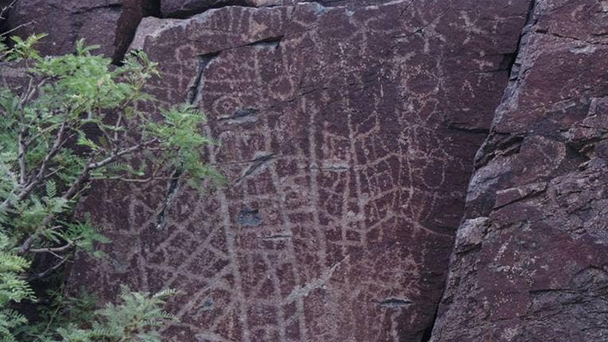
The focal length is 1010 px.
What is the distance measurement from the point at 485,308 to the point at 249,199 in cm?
101

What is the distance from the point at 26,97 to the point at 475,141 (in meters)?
1.57

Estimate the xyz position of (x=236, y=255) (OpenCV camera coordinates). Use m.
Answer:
(-0.23, 0.28, 3.41)

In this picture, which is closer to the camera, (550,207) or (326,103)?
(550,207)

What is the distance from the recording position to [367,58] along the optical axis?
11.3ft

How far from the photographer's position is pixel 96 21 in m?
3.83

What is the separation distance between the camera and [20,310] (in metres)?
3.57

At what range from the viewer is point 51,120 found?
3.39 m

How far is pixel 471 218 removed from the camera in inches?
118

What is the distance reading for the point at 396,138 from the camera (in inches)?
133

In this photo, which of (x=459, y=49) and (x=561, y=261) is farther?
(x=459, y=49)

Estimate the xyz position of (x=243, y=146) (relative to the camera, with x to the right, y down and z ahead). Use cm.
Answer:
(-21, -9, 349)

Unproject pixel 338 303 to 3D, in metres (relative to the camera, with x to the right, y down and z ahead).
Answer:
(0.11, 0.44, 3.32)

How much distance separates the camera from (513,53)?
132 inches

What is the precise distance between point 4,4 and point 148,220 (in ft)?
4.32

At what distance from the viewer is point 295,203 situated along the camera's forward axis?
3414 millimetres

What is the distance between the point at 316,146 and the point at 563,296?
107cm

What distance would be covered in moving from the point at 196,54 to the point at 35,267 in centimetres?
95

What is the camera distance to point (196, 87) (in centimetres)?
355

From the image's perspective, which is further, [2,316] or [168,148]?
[168,148]

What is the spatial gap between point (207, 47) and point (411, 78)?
728mm
